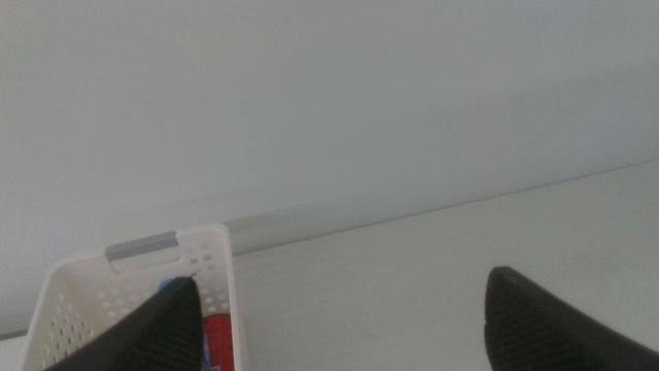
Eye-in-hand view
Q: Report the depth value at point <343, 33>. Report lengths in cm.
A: 50.5
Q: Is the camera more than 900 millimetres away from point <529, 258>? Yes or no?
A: No
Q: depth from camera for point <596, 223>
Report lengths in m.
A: 0.646
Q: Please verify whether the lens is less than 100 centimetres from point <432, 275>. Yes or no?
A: Yes
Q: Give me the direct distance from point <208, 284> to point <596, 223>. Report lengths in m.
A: 0.522
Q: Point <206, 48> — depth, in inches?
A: 18.9
